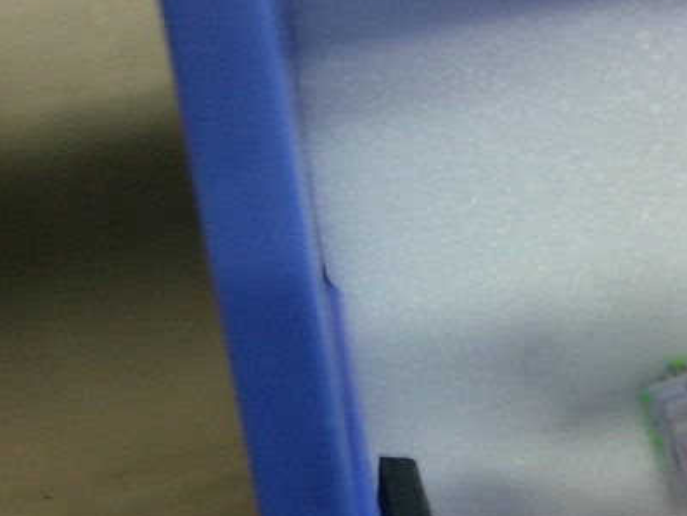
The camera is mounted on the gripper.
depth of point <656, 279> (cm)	24
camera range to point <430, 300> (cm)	23
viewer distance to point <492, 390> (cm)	24
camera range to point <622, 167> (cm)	23
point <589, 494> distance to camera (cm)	25
